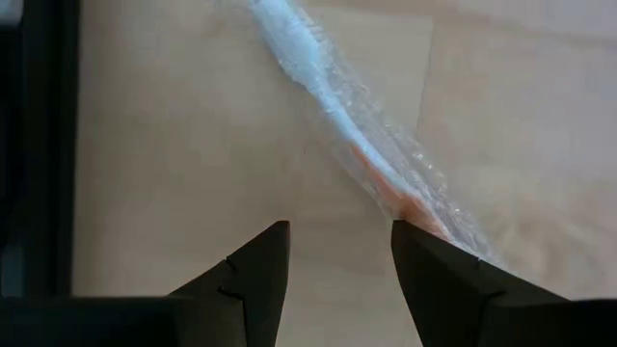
From the viewpoint of this shot, is the wrapped orange-handled toothbrush near (386, 178) under 20 centimetres away?
Yep
Can you tell how far point (19, 180) is from the camera? Round it.
Around 8 centimetres
Give me the direct distance from the wrapped orange-handled toothbrush near (386, 178) to point (117, 192). Round it.
Around 11 centimetres
camera to point (368, 186) distance pls
Round it.
Around 12 centimetres
the camera and point (75, 271) less than 8 centimetres apart?
Nope
Along the viewing direction, how far away is point (157, 197)? Round it.
Around 12 centimetres
